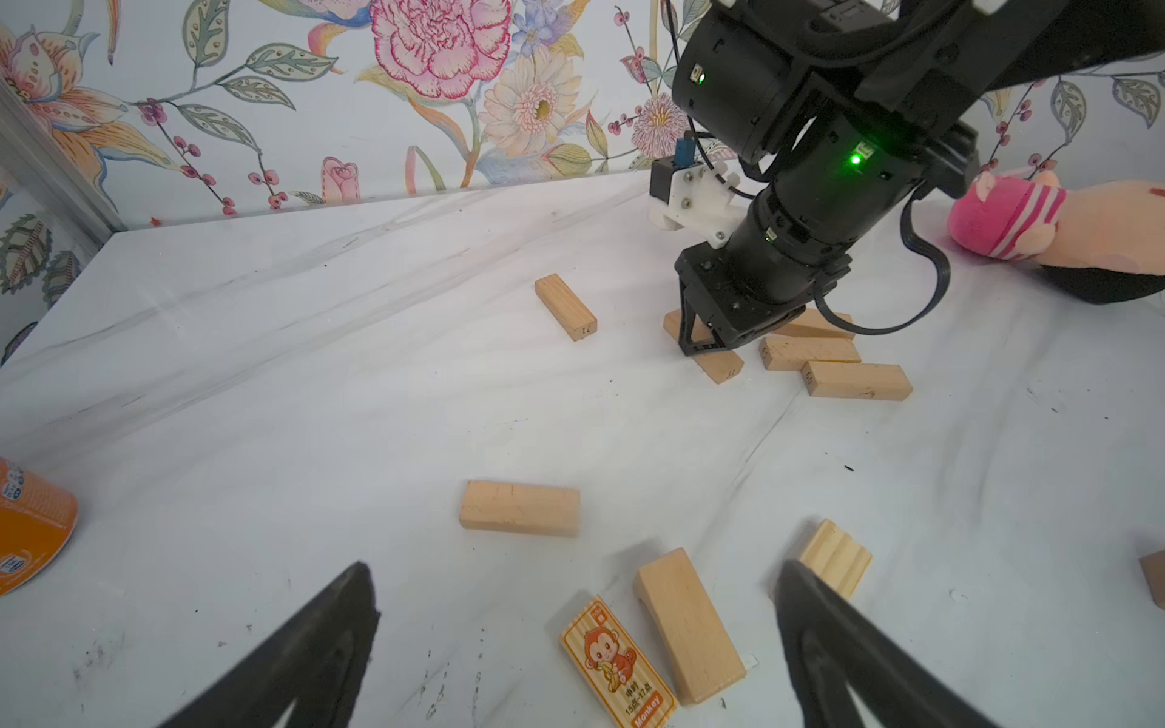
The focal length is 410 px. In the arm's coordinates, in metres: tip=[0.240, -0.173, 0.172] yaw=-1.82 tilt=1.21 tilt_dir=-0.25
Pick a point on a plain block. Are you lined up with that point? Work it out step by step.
Plain block: at (705, 660)
Going straight down, the gripper lands at: (568, 684)
Offset right in the image ~ 0.065 m
Offset up in the image ~ 0.004 m
Image right, in the arm's axes = (cos(yaw), sin(yaw)) = (cos(-1.82), sin(-1.82)) = (-0.247, -0.969)
Image up, in the arm's axes = (-sin(yaw), cos(yaw)) = (0.969, -0.247)
Move = offset right * image right + offset up * image up = 0.065 * (-0.247, -0.969) + 0.004 * (0.969, -0.247) = (-0.012, -0.064) m
Goal = tip + move = (0.240, -0.173) + (-0.012, -0.064) = (0.228, -0.237) m
Length of the move = sqrt((-0.012)**2 + (-0.064)**2) = 0.065 m
Lined up (within 0.02 m)? 0.065 >= 0.02, so no
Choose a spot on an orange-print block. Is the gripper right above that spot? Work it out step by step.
Orange-print block: at (625, 680)
Going straight down, the gripper lands at: (568, 684)
Offset right in the image ~ 0.028 m
Offset up in the image ~ 0.000 m
Image right, in the arm's axes = (cos(yaw), sin(yaw)) = (cos(-1.82), sin(-1.82)) = (-0.247, -0.969)
Image up, in the arm's axes = (-sin(yaw), cos(yaw)) = (0.969, -0.247)
Move = offset right * image right + offset up * image up = 0.028 * (-0.247, -0.969) + 0.000 * (0.969, -0.247) = (-0.007, -0.027) m
Goal = tip + move = (0.240, -0.173) + (-0.007, -0.027) = (0.233, -0.200) m
Length of the move = sqrt((-0.007)**2 + (-0.027)**2) = 0.028 m
Lined up (within 0.02 m)? 0.028 >= 0.02, so no
